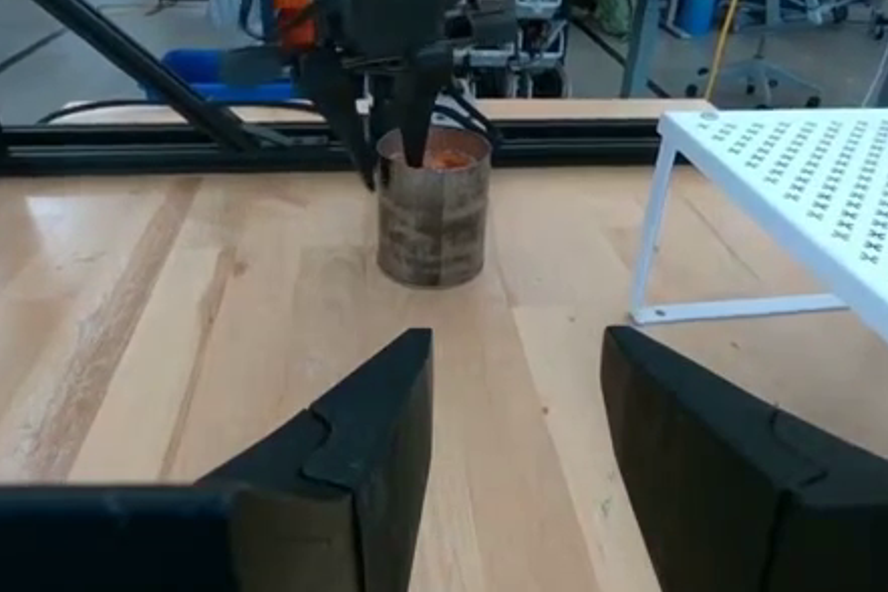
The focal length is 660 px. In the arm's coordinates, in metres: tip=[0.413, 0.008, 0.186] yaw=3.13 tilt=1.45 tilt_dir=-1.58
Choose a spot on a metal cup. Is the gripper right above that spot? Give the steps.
Metal cup: pixel (435, 220)
Going straight down, the gripper lands: below the image
Gap right in the image ≈ -0.021 m
Gap up in the image ≈ 0.289 m
Image right, in the arm's axes = (cos(yaw), sin(yaw)) = (cos(3.13), sin(3.13)) = (-1.000, 0.012)
Image up, in the arm's axes = (-sin(yaw), cos(yaw)) = (-0.012, -1.000)
Move = gap right · image right + gap up · image up = -0.021 · (-1.000, 0.012) + 0.289 · (-0.012, -1.000) = (0.018, -0.289) m
Target = tip + move = (0.413, 0.008) + (0.018, -0.289) = (0.431, -0.281) m
Length of the move = √(0.018² + (-0.289)²) = 0.290 m
Lined up (within 0.02 m)? 0.290 ≥ 0.02, so no
